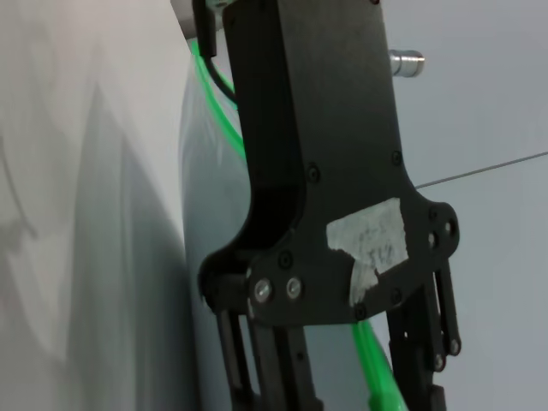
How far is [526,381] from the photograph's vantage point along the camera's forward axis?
45.4cm

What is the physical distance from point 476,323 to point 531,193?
0.469 feet

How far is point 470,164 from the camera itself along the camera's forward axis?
21.55 inches

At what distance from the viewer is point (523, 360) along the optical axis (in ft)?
1.514

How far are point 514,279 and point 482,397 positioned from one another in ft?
0.372

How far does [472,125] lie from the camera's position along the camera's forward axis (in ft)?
1.846

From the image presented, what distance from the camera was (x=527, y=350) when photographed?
46.4 centimetres

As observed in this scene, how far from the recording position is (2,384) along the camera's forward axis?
0.143m

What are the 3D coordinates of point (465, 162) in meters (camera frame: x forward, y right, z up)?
(0.549, 0.195, 0.047)

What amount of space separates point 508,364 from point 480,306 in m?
0.055

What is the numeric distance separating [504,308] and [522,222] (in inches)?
3.50

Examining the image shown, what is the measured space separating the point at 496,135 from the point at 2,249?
510mm

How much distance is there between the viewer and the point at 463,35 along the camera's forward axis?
1.992ft

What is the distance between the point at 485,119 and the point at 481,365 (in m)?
0.257

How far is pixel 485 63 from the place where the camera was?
588 millimetres

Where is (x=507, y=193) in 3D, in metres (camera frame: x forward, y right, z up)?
(0.527, 0.229, 0.014)

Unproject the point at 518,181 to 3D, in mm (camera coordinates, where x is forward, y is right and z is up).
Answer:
(529, 241, 25)

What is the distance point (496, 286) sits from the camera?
0.494 m
